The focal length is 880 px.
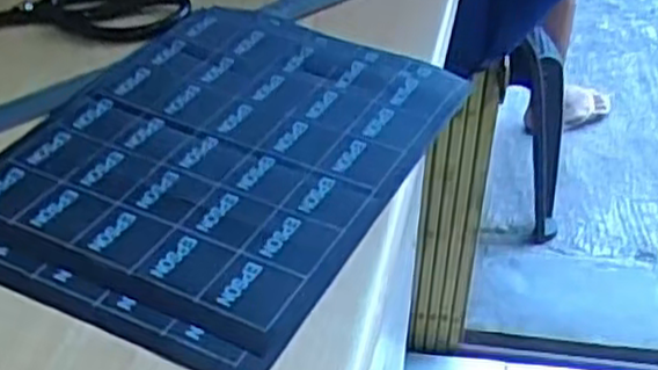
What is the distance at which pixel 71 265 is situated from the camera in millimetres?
443

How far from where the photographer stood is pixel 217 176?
498 mm

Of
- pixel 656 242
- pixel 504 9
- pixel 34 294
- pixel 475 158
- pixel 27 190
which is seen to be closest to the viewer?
pixel 34 294

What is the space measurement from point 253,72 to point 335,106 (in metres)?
0.064

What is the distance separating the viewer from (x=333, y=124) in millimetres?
538

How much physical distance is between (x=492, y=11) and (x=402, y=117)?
0.339 meters

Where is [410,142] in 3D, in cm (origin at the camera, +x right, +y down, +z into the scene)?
(4.8, -2.5, 51.9)

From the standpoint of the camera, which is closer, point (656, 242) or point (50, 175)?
point (50, 175)

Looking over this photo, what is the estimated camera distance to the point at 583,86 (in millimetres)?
1995

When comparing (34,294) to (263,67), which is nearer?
(34,294)

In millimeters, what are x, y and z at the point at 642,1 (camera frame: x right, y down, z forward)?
(872, -510, 2448)

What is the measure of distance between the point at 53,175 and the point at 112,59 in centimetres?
13.8

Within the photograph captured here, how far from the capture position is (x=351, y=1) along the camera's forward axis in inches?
25.85

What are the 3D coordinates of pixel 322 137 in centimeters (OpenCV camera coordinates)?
(-0.4, -2.9, 52.7)

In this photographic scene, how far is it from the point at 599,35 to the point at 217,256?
6.505 ft

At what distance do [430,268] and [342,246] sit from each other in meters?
0.809

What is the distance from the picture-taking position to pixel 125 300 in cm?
42.3

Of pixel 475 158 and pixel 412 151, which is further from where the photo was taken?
pixel 475 158

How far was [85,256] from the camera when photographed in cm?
44.7

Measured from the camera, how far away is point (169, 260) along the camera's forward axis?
1.461 feet

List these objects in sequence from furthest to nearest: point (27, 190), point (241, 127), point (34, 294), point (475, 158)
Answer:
point (475, 158) > point (241, 127) > point (27, 190) > point (34, 294)

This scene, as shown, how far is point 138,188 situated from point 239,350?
0.133 m

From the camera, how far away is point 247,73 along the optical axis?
1.893 feet
